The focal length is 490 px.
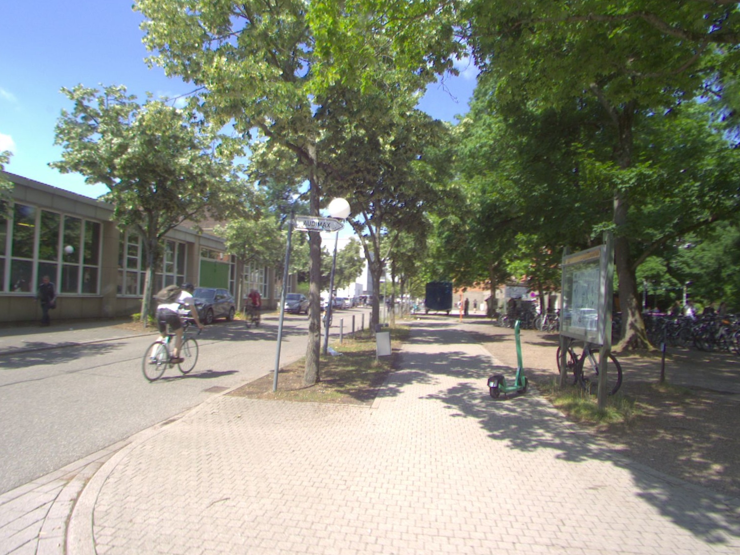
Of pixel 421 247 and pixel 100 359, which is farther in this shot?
pixel 421 247

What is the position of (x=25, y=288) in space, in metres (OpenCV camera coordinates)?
(-13.09, 0.39, 17.52)

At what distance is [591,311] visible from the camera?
7.07 metres

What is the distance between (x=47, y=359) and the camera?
9.94m

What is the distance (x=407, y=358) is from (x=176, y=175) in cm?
850

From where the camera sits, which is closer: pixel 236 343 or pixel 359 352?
pixel 359 352

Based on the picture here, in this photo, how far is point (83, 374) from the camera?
835 cm

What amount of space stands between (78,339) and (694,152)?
15.9 metres

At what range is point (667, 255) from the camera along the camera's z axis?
129 ft

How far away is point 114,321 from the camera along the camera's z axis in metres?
20.0

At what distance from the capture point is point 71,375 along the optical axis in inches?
320

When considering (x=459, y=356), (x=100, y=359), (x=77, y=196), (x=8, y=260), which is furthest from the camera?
(x=77, y=196)

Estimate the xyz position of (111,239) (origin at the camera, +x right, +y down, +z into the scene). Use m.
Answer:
(-11.22, -1.59, 20.31)

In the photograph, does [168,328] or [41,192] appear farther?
[41,192]

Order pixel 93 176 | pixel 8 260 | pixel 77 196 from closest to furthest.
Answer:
pixel 93 176, pixel 8 260, pixel 77 196

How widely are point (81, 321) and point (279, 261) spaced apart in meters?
17.9

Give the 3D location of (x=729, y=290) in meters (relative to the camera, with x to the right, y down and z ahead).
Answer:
(25.56, 0.89, 36.99)

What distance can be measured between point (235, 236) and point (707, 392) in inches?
885

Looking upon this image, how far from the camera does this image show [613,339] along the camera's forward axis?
6230mm

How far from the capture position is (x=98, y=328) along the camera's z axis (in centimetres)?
1666

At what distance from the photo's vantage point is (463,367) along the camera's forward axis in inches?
430

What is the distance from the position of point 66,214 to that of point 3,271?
3.45 metres

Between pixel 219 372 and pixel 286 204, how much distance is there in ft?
197
